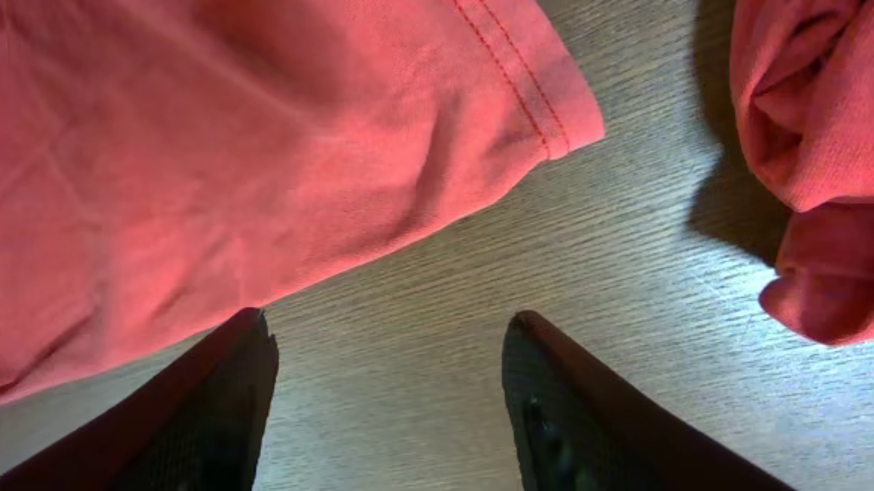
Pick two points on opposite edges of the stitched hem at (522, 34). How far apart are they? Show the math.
Actual span ≈ 2.0 cm
Opposite edges: (490, 55), (546, 20)
Span in the image = sqrt((546 - 490)^2 + (55 - 20)^2) = 66 px
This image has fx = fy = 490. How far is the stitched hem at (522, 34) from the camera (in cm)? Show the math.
Distance from the camera = focal length * actual span / span in the image = 490 * 2.0 / 66 = 14.8 cm
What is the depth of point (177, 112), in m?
0.18
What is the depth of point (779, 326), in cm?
17.3
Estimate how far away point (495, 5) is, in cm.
15.1
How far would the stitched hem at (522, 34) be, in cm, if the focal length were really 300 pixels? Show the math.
Distance from the camera = focal length * actual span / span in the image = 300 * 2.0 / 66 = 9.1 cm
